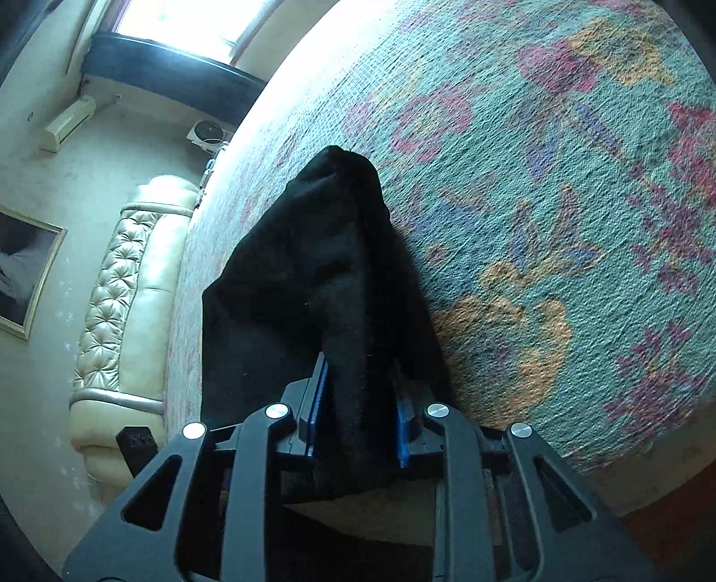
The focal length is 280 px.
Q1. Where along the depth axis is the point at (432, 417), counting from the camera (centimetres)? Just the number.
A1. 7

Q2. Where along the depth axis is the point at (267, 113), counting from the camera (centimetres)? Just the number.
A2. 70

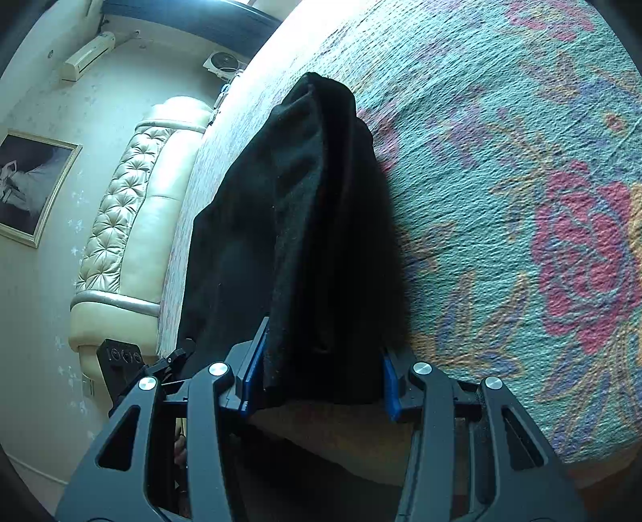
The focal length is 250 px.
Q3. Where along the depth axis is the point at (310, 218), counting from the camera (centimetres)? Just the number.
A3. 10

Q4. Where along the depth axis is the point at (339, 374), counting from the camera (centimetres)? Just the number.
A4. 10

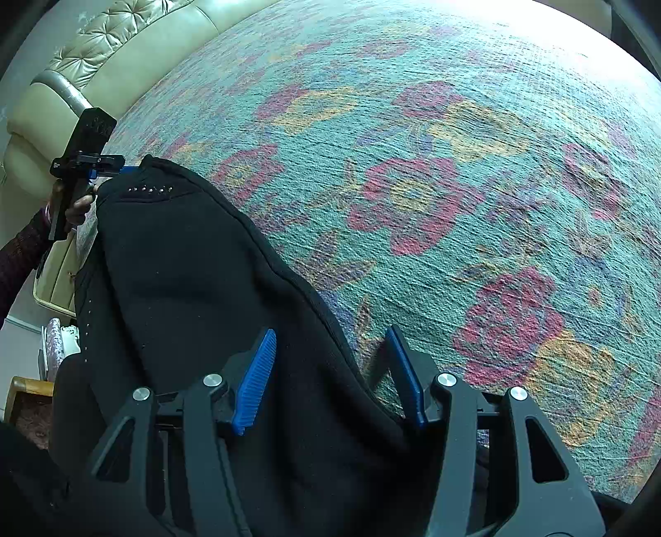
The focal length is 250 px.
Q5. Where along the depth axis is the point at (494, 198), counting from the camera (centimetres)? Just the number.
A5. 12

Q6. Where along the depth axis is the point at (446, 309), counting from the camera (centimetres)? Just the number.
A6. 11

